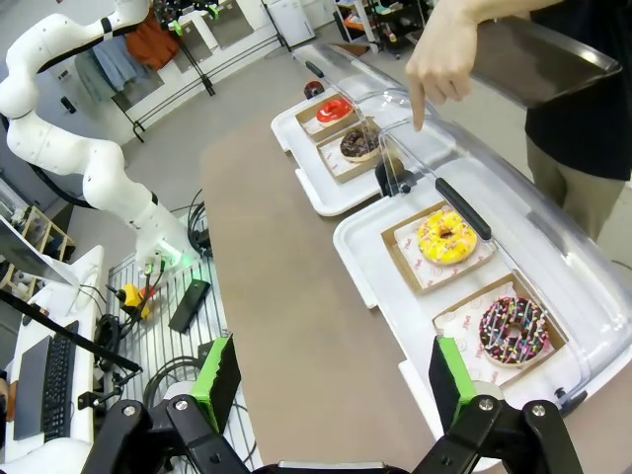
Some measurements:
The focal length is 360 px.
<question>Could you check which is nearer to the camera, the sprinkled donut at (x=513, y=329) or point (x=396, y=125)?
A) the sprinkled donut at (x=513, y=329)
B) point (x=396, y=125)</question>
<answer>A)</answer>
<question>Could you check which is nearer to the camera, point (x=584, y=459) or point (x=311, y=355)?
A) point (x=311, y=355)
B) point (x=584, y=459)</question>
<answer>B)</answer>
<question>Could you check which is nearer to the camera, point (x=402, y=453) or point (x=267, y=28)?
A) point (x=267, y=28)
B) point (x=402, y=453)</question>
<answer>B)</answer>
<question>distance camera point (x=524, y=334)
A) 23.4 cm
B) 38.3 cm</question>
<answer>B)</answer>
<question>What's the range from the camera to point (x=348, y=437)?
A) 92.7 cm
B) 9.5 cm
C) 20.3 cm
D) 43.4 cm</question>
<answer>D)</answer>
<question>Measure the straight-line distance from the sprinkled donut at (x=513, y=329) to point (x=402, y=453).
A) 32.0 cm
B) 48.3 cm
C) 14.0 cm
D) 21.2 cm</question>
<answer>D)</answer>
